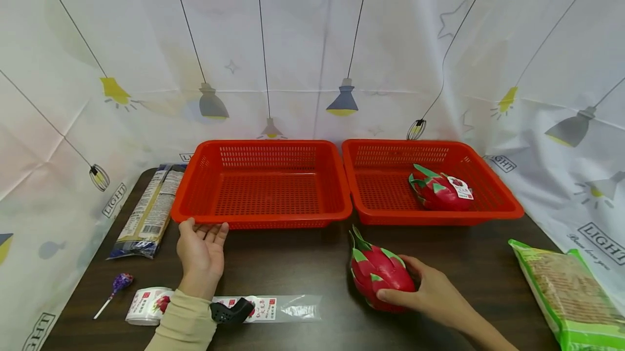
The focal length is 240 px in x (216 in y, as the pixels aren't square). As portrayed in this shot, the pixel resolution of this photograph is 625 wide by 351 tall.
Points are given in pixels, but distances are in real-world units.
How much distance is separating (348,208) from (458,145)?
391 mm

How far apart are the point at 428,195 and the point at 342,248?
0.783ft

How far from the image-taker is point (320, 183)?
625 millimetres

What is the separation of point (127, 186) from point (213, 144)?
0.828ft

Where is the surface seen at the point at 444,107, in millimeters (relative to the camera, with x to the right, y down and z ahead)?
(335, -182, 573)

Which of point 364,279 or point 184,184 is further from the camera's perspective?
point 184,184

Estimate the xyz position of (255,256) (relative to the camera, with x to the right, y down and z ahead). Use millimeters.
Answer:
(-101, 186, 500)

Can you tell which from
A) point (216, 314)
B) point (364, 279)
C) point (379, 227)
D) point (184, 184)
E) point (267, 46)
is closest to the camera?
point (216, 314)

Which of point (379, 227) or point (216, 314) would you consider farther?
point (379, 227)

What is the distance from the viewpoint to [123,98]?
20.58 inches

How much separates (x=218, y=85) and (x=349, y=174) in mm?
351

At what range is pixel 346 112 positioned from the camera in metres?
0.576

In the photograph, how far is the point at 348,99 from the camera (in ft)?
1.791

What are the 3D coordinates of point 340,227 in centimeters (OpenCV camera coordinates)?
(8.5, 13.2, 56.2)

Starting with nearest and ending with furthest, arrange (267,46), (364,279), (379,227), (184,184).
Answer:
(364,279), (267,46), (184,184), (379,227)

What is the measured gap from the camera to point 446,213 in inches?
19.22

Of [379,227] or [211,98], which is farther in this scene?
[379,227]

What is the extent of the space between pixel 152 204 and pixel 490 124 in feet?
2.778

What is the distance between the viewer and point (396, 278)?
387 millimetres

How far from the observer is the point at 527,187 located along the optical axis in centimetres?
61.5

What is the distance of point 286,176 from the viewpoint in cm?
68.1

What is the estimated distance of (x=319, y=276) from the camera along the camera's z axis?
0.473 m

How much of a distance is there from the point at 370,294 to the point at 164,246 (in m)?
0.445
